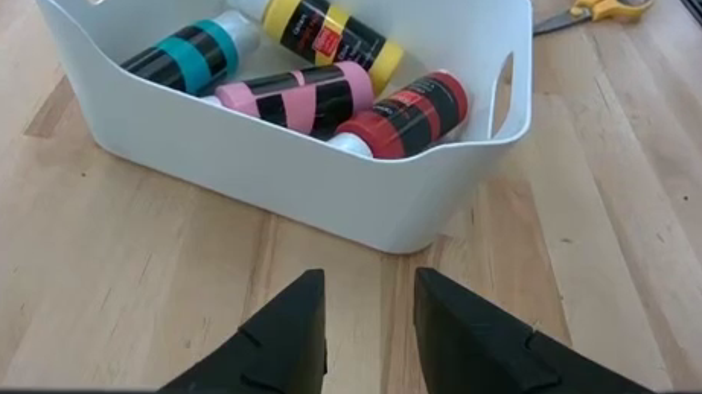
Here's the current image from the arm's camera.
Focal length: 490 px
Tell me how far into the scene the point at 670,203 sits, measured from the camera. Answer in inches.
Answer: 11.6
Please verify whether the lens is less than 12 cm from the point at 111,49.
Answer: no
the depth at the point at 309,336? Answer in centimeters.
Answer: 7.5
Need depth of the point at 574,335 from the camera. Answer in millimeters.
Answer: 220
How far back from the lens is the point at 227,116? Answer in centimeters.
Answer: 18.1
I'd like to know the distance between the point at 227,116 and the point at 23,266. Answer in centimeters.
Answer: 10.0
